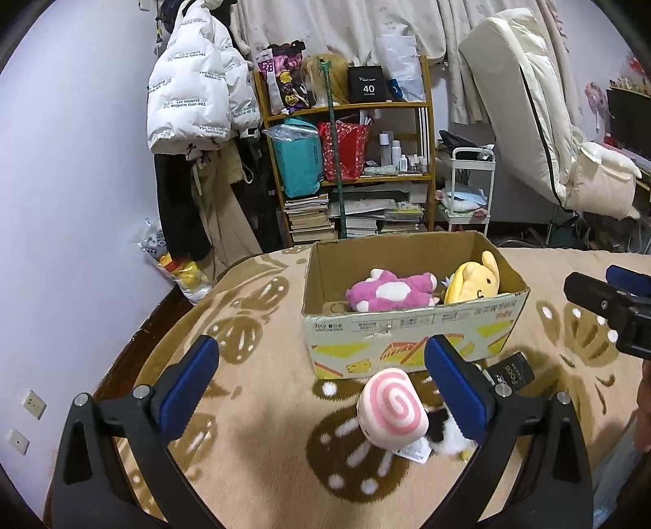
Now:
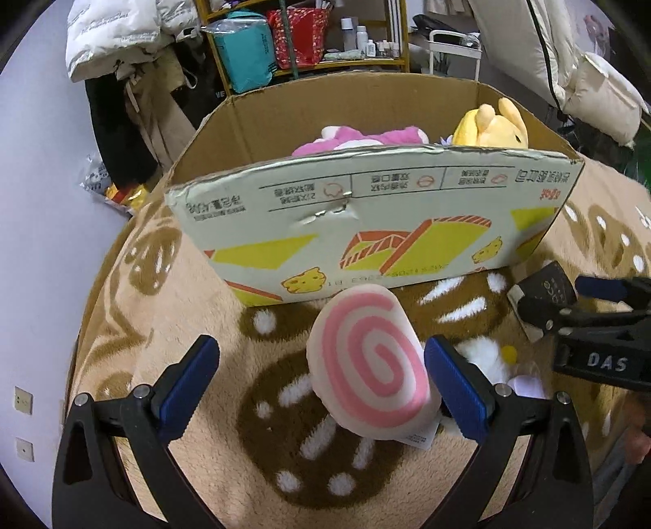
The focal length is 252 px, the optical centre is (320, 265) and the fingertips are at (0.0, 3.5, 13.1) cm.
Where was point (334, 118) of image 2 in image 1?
[379, 263]
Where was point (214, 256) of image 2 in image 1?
[316, 348]
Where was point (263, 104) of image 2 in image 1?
[335, 252]
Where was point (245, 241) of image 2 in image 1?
[336, 343]
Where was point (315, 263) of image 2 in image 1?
[367, 357]
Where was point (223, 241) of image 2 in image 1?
[324, 342]
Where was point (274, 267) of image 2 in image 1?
[345, 357]
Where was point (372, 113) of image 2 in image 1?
[404, 260]
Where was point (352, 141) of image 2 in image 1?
[390, 283]
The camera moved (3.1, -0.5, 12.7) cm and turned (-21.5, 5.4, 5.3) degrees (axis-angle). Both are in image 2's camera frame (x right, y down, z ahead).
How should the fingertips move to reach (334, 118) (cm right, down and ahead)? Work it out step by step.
Match in image 1: (379, 263)
Lens distortion: too large to triangulate
Depth ≈ 19.4 cm
Right of the camera ≈ 1.2 cm
Down from the camera ≈ -13.0 cm
From the fingertips = (right, down, depth) - fingertips = (1.2, -13.0, 19.4) - (0.0, 3.5, 13.1) = (1.2, -16.5, 6.3) cm
Is that point where the fingertips would close? no
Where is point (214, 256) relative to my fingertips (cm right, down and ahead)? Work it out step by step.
Match in image 1: (316, 348)
Lens distortion: too large to triangulate
Depth ≈ 12.1 cm
Right of the camera ≈ -5.5 cm
Down from the camera ≈ -0.5 cm
From the fingertips = (right, down, depth) - fingertips = (-5.5, -0.5, 12.1) - (0.0, 3.5, 13.1) = (-5.5, -4.0, -1.0) cm
Is that point where the fingertips would close? no
